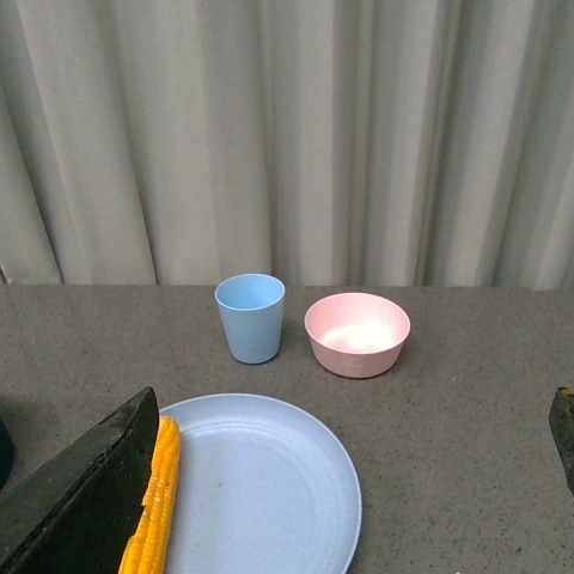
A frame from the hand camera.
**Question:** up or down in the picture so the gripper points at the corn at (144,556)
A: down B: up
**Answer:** A

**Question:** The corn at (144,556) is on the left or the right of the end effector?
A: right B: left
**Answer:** B

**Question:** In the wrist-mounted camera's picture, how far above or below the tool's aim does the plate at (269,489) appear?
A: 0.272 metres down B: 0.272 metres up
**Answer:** A

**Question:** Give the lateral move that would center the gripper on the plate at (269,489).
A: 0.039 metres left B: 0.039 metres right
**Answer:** A

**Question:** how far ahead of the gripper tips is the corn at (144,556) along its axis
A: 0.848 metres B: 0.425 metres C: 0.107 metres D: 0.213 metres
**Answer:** C

